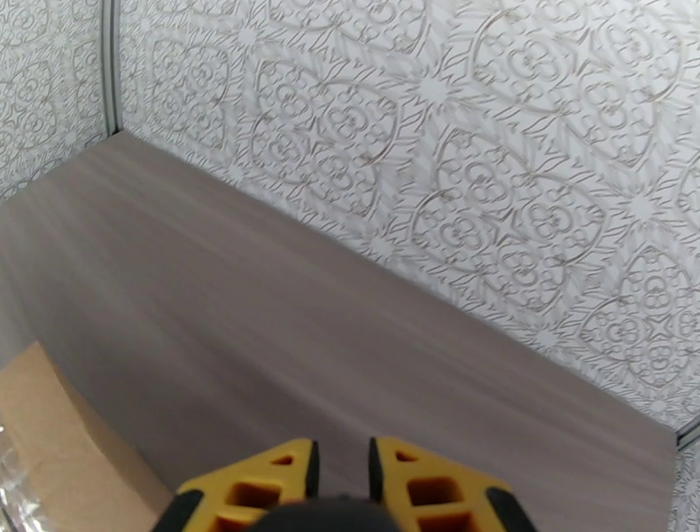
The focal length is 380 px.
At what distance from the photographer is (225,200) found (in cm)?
48.0

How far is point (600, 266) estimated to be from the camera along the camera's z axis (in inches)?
13.00

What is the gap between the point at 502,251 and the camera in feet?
1.267

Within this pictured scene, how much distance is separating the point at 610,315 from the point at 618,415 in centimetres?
14.1

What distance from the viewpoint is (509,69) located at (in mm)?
281

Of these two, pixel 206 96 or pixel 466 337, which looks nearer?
pixel 466 337

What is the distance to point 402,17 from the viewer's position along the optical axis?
0.298 meters

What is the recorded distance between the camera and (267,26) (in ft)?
1.196

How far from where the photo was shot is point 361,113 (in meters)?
0.380

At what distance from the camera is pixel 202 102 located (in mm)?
475

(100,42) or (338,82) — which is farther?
(100,42)

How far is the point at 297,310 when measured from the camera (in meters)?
0.379

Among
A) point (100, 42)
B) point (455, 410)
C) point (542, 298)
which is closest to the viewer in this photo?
point (455, 410)

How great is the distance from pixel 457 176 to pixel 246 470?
0.355m

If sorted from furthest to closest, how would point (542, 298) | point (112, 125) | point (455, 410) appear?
point (112, 125)
point (542, 298)
point (455, 410)

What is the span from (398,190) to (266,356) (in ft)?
0.747

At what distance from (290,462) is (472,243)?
365 mm

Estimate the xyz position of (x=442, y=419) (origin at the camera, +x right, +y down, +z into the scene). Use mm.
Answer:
(87, 143, 319)

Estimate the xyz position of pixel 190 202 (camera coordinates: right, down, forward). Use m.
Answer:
(-0.215, -0.085, 0.463)

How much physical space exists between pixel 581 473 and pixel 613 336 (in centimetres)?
17.0

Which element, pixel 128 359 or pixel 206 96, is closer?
pixel 128 359

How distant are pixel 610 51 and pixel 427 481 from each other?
0.353 m

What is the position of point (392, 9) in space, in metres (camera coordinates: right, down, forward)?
(0.043, -0.252, 0.297)
